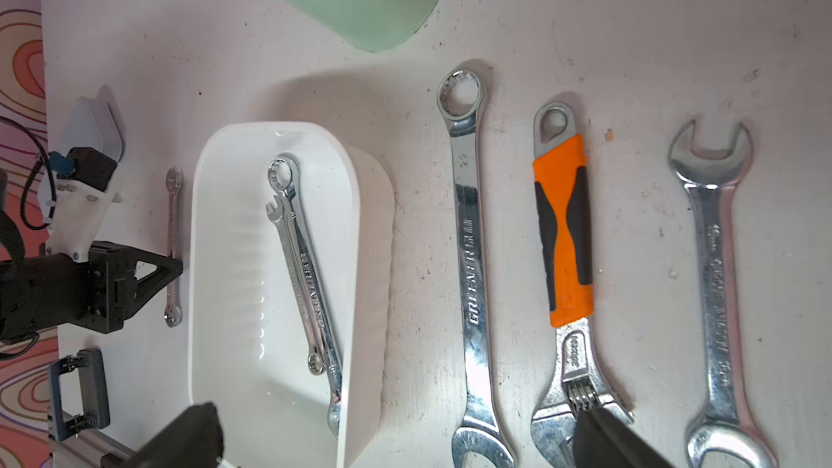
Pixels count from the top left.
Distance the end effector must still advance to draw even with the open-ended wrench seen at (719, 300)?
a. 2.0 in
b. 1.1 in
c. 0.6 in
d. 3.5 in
d
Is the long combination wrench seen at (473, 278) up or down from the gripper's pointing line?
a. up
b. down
b
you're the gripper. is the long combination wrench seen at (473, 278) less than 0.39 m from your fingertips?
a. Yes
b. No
a
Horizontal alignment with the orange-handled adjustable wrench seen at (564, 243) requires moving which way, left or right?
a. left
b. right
b
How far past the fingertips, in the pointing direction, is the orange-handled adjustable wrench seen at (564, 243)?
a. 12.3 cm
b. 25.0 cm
a
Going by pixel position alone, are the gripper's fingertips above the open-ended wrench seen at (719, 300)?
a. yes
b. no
b
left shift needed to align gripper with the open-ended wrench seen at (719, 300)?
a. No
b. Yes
a
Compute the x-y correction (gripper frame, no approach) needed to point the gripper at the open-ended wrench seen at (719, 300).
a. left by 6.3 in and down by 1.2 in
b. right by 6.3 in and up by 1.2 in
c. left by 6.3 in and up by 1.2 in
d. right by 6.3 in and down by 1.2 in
d
